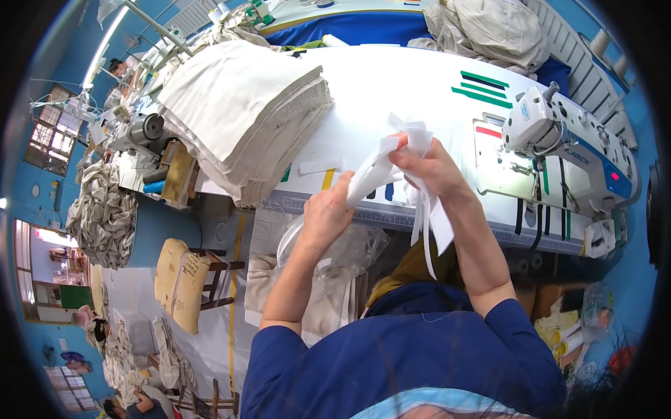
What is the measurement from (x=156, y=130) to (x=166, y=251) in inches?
24.64

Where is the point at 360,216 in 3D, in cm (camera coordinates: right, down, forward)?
(5.2, 1.5, 44.7)

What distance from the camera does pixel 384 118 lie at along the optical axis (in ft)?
1.44

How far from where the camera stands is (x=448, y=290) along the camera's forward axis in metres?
0.41

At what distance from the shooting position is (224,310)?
1217 mm

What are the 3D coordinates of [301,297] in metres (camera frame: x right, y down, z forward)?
(-0.061, 0.158, 0.362)

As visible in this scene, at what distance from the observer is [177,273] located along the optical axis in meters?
0.77

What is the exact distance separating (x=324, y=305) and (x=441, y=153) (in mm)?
615

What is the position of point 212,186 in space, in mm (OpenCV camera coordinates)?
(-350, -68, 546)

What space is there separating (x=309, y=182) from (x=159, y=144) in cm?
57.8

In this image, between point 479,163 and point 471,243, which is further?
point 479,163

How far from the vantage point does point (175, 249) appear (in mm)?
811

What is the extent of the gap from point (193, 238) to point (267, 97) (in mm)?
1418

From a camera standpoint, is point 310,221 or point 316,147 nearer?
point 310,221

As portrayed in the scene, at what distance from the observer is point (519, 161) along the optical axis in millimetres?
364

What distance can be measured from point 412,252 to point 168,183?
0.76 m

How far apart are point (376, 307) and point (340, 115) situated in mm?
471

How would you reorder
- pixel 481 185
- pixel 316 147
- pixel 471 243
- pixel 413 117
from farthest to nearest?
pixel 316 147, pixel 413 117, pixel 481 185, pixel 471 243

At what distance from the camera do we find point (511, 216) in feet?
1.17

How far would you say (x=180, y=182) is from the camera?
543mm

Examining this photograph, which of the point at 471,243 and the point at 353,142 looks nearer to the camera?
the point at 471,243

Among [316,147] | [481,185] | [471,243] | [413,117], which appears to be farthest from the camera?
[316,147]

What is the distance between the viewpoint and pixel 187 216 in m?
1.35
